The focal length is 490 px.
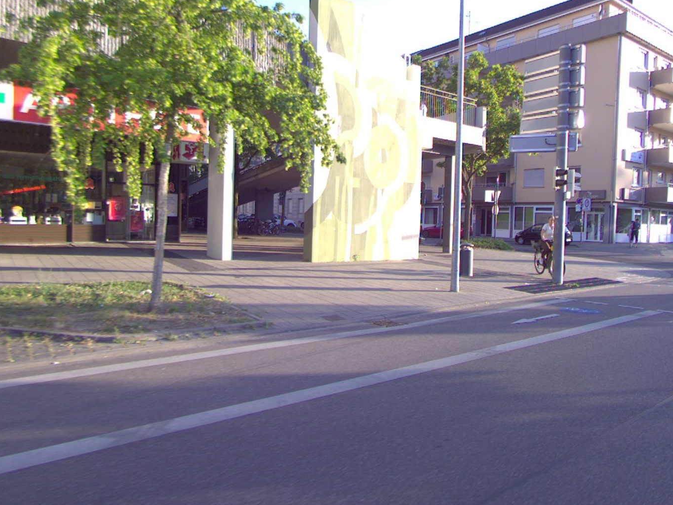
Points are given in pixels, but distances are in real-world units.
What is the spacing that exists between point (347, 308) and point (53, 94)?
5.42m

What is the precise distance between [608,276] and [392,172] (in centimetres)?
743

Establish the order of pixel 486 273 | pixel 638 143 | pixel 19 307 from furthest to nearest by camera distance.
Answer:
pixel 638 143 > pixel 486 273 > pixel 19 307

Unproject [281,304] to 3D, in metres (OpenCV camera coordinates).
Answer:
(-0.97, 0.89, 8.74)

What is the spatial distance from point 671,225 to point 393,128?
34.1 metres

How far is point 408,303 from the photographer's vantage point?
31.0 ft

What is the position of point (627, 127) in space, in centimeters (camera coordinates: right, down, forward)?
(2011, -829, 3428)

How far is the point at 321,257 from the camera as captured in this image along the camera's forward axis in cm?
1575

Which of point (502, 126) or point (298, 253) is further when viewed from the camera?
point (502, 126)

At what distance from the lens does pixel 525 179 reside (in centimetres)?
3964

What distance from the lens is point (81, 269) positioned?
11.4 m

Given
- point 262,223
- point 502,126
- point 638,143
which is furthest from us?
point 638,143

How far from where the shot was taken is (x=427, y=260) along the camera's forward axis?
17.3m

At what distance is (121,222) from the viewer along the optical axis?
2043 centimetres

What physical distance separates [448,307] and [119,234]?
56.8ft

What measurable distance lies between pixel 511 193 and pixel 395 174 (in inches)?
1015

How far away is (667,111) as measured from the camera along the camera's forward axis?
35626mm

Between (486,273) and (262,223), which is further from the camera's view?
(262,223)

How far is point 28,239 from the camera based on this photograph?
54.3 ft

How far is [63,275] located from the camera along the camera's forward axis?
10435mm

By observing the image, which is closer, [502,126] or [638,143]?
[502,126]

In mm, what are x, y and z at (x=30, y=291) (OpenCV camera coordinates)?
(-5434, 653, 8656)

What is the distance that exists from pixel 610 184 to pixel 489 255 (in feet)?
65.2
